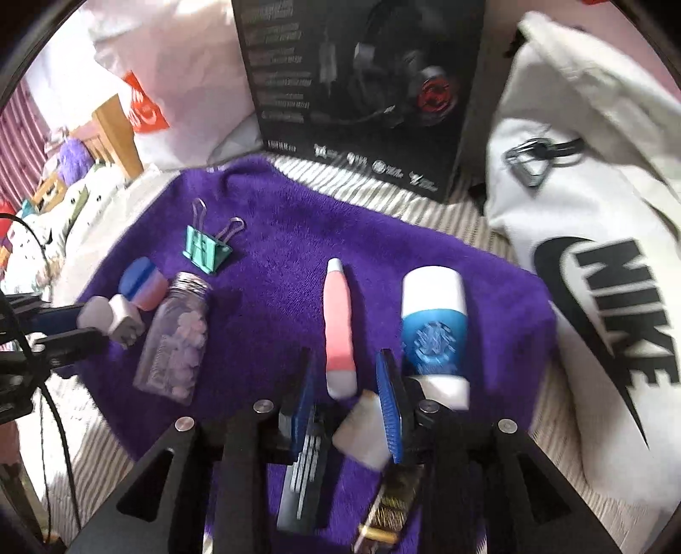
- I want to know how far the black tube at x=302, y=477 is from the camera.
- About 107 mm
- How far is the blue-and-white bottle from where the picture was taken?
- About 121 mm
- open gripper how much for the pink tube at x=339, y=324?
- About 16 mm
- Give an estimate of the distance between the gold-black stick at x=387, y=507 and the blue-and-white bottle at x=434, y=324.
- About 99 mm
